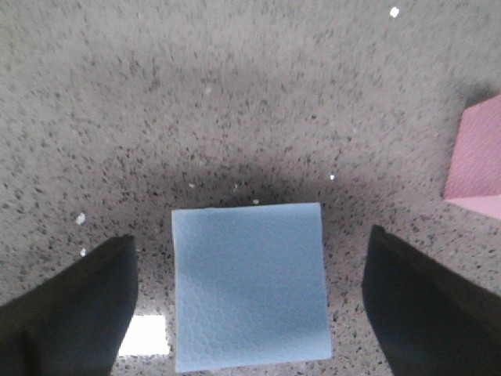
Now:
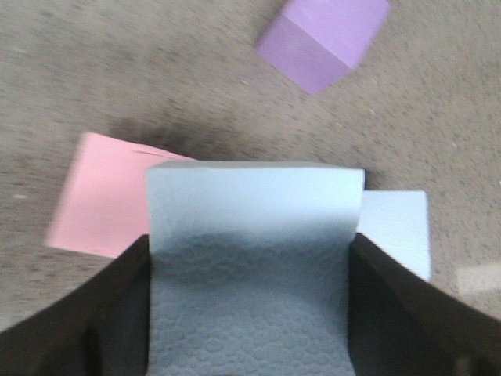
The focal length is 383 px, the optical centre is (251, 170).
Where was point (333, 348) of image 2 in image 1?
out of view
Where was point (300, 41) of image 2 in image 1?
out of view
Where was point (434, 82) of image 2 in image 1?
out of view
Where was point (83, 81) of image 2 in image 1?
[451, 41]
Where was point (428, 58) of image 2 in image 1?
out of view
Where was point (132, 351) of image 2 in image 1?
on the gripper
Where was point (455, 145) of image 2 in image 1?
out of view
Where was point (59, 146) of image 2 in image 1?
[431, 105]
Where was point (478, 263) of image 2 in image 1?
out of view
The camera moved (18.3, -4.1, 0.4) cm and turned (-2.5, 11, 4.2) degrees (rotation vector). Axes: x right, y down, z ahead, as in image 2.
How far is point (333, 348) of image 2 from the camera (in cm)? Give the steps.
In image 1: out of view, so can't triangulate
Depth by eye ~ 10.6 cm
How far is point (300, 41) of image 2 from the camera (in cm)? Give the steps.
In image 1: out of view, so can't triangulate
Depth by eye ~ 25.5 cm
